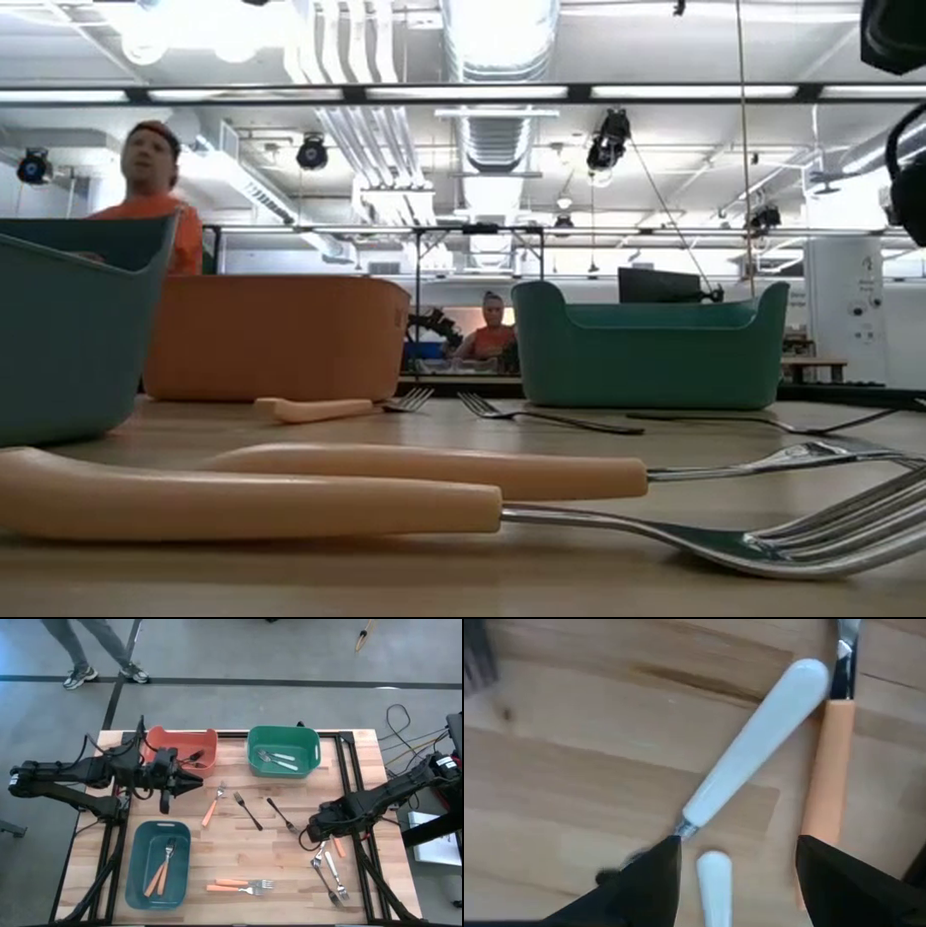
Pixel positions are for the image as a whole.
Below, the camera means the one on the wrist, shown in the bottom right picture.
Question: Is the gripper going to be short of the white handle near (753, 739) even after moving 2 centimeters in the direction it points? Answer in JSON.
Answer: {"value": true}

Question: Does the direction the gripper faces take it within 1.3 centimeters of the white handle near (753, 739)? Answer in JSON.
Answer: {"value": false}

